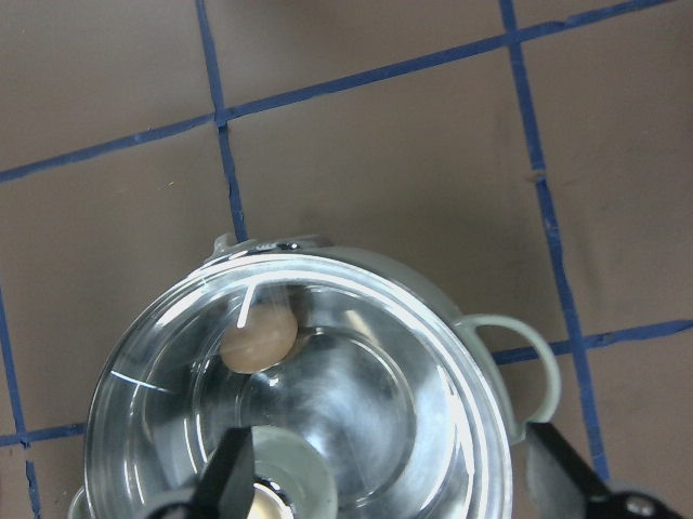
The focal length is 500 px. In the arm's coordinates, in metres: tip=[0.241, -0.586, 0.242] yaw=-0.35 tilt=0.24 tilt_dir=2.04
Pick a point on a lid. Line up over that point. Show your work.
Lid: at (309, 346)
Where the gripper would land: (416, 362)
Error right in the picture ≈ -0.078 m
Error up in the picture ≈ 0.011 m
Picture right, in the arm's axes = (cos(yaw), sin(yaw)) = (cos(-0.35), sin(-0.35)) = (0.939, -0.343)
Picture up, in the arm's axes = (-sin(yaw), cos(yaw)) = (0.343, 0.939)
Move = error right × picture right + error up × picture up = -0.078 × (0.939, -0.343) + 0.011 × (0.343, 0.939) = (-0.069, 0.037) m
New position = tip + move = (0.241, -0.586) + (-0.069, 0.037) = (0.172, -0.549) m
Distance to move = √((-0.069)² + 0.037²) = 0.078 m
Lined up before moving (within 0.02 m)? 0.078 ≥ 0.02, so no
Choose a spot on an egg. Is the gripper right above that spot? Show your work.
Egg: at (253, 346)
Where the gripper would land: (416, 362)
Error right in the picture ≈ -0.110 m
Error up in the picture ≈ 0.014 m
Picture right, in the arm's axes = (cos(yaw), sin(yaw)) = (cos(-0.35), sin(-0.35)) = (0.939, -0.343)
Picture up, in the arm's axes = (-sin(yaw), cos(yaw)) = (0.343, 0.939)
Move = error right × picture right + error up × picture up = -0.110 × (0.939, -0.343) + 0.014 × (0.343, 0.939) = (-0.098, 0.051) m
New position = tip + move = (0.241, -0.586) + (-0.098, 0.051) = (0.143, -0.535) m
Distance to move = √((-0.098)² + 0.051²) = 0.110 m
Lined up (within 0.02 m)? 0.110 ≥ 0.02, so no
